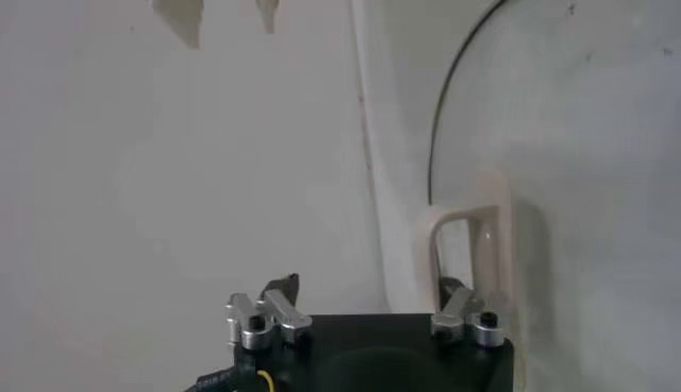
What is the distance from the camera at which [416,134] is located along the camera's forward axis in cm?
34.9

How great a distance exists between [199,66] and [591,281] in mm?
532

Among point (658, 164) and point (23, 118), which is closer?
point (658, 164)

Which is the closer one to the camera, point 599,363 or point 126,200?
point 599,363

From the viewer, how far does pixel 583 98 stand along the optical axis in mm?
151

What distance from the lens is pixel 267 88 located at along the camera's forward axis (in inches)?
20.91

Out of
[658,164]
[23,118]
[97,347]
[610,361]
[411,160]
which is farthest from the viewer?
[97,347]

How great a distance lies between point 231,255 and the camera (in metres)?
0.550

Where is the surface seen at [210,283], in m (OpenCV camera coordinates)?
(-0.211, 0.133, 0.549)

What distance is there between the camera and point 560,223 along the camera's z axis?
0.572 feet

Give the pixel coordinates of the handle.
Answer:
[468,250]

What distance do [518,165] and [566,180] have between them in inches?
1.37

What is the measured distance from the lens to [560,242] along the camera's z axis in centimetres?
17.6

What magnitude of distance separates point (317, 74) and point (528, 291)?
0.432 meters

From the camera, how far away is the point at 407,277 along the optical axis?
457 mm

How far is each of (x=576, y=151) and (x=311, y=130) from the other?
431mm

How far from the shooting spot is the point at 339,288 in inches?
23.18

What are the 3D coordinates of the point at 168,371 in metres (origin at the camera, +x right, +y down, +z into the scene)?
(-0.280, 0.273, 0.552)
